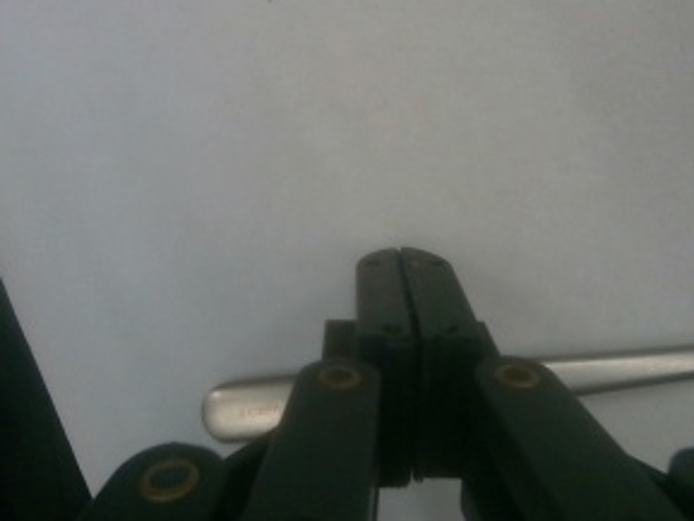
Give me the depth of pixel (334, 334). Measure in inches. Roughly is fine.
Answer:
3 in
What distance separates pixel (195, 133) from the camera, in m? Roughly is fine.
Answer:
0.12 m
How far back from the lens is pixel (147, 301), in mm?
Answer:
120 mm
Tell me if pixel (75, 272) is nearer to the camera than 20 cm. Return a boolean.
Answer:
true
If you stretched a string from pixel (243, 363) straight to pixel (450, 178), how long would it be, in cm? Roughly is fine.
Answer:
6 cm
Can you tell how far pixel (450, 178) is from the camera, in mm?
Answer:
111 mm
